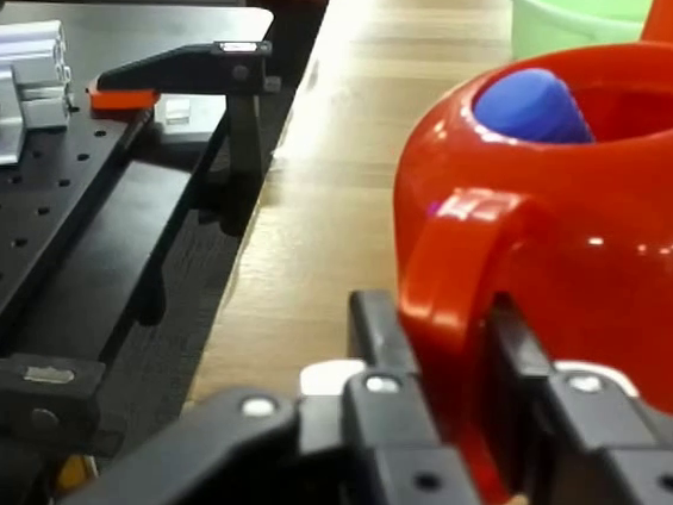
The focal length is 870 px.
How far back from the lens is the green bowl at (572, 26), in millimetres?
508
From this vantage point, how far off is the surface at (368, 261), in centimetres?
40.4
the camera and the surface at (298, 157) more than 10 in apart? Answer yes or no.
yes
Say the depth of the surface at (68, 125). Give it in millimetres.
467
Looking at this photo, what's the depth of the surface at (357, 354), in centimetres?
15.0
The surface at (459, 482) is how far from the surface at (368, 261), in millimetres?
306
